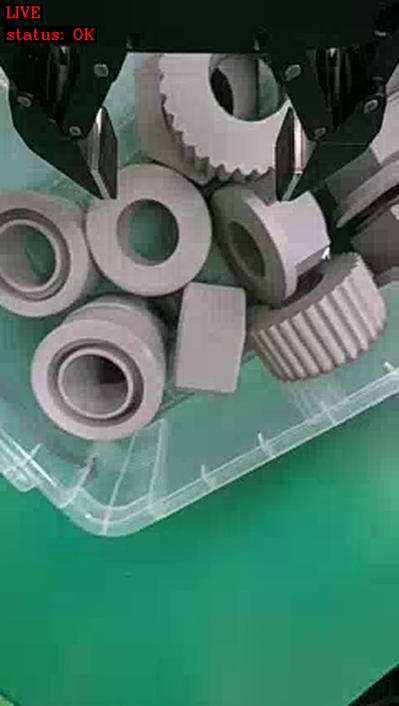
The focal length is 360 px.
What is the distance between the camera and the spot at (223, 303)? 28.1 cm
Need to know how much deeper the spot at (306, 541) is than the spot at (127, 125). 16.0 cm
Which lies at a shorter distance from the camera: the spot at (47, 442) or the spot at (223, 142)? The spot at (223, 142)
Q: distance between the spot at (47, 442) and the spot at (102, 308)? 11.1 cm
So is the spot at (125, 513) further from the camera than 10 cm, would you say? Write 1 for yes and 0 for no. 1
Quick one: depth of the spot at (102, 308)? 27.9 cm
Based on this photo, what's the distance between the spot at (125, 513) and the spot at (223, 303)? 17.5 cm
